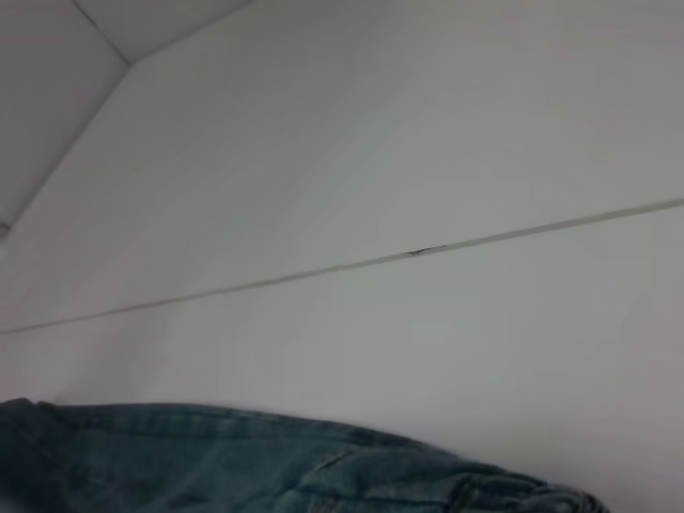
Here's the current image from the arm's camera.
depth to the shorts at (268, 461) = 34.5 cm
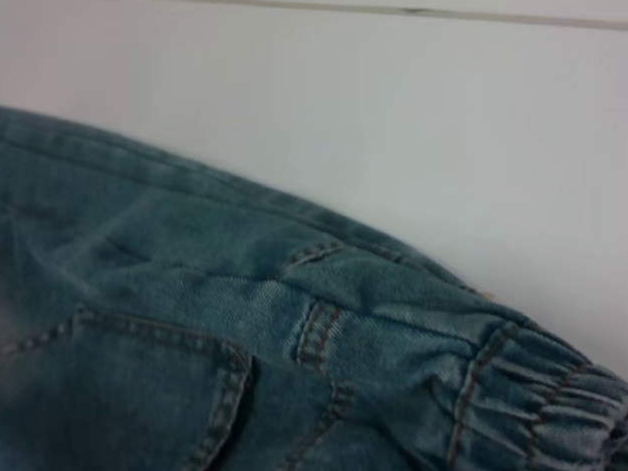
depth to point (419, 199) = 27.6 cm
